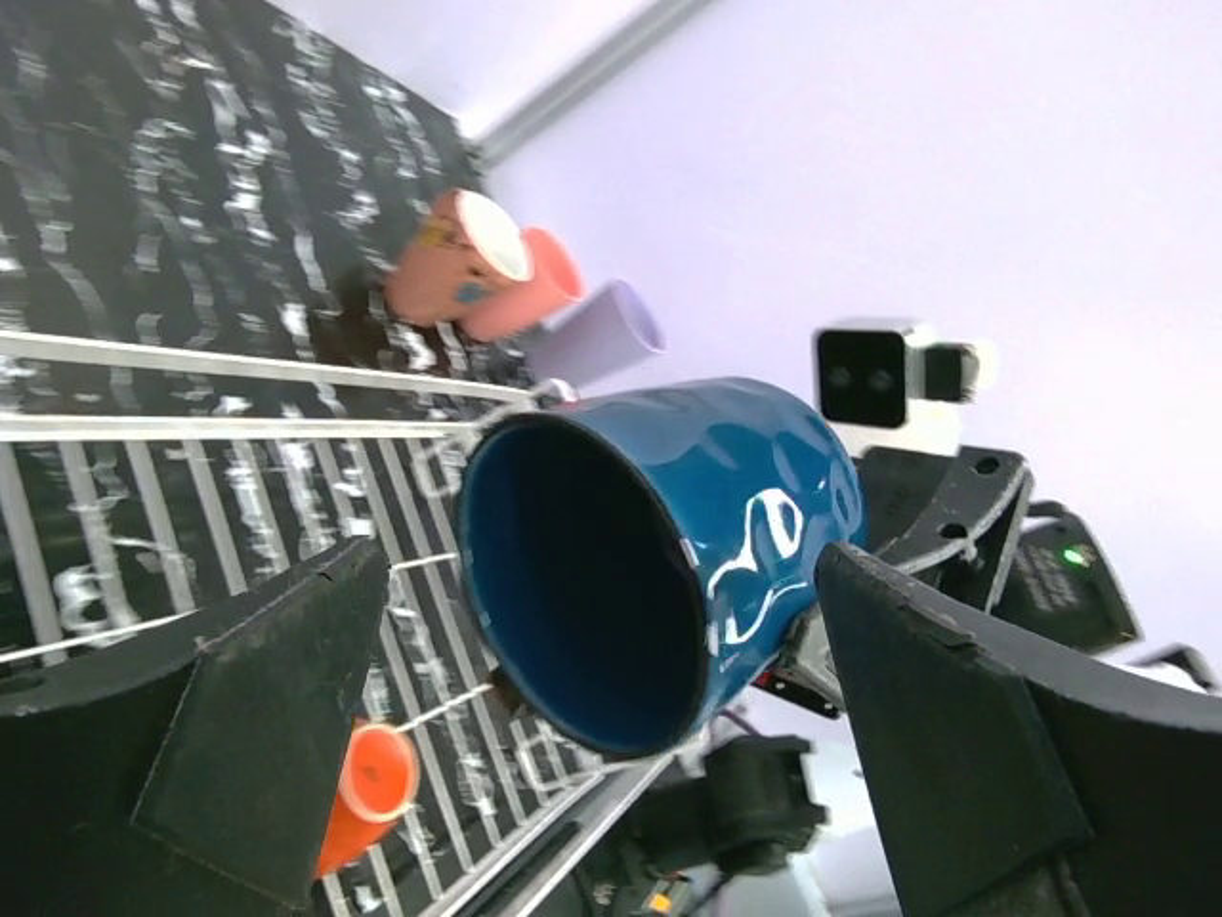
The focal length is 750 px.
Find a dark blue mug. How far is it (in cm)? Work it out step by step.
Location: (669, 587)
Endpoints: (471, 603), (862, 534)
Size in the image = √((862 - 471)² + (603 - 534)²) = 397 px
Physical size ≈ 10.8 cm
Depth = focal length × physical size / size in the image = 750 × 10.8 / 397 = 20.4 cm
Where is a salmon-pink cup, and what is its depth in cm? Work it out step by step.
Location: (520, 306)
Endpoints: (499, 337), (564, 247)
Size in the image = √((564 - 499)² + (337 - 247)²) = 111 px
Physical size ≈ 10.6 cm
Depth = focal length × physical size / size in the image = 750 × 10.6 / 111 = 71.6 cm
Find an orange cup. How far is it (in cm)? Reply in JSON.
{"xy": [379, 778], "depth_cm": 29.0}
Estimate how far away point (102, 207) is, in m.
0.419
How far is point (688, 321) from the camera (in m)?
0.877
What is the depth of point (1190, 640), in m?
0.682
